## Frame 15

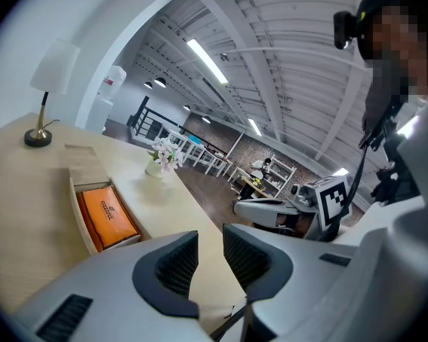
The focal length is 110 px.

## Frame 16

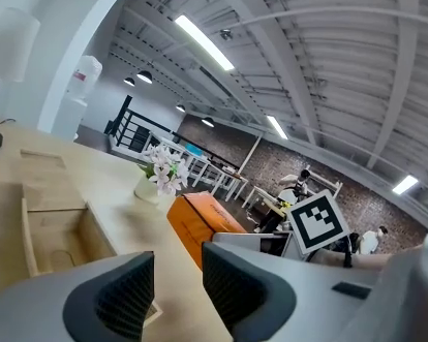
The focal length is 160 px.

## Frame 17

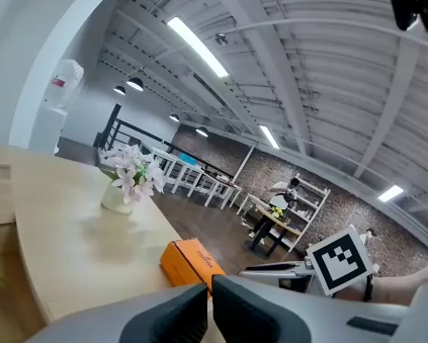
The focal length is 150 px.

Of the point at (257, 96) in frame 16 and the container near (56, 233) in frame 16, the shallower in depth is the container near (56, 233) in frame 16.
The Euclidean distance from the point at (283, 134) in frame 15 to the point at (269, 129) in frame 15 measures 0.6 m.
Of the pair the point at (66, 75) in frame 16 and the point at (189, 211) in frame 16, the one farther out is the point at (66, 75) in frame 16.
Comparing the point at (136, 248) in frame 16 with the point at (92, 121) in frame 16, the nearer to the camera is the point at (136, 248) in frame 16.
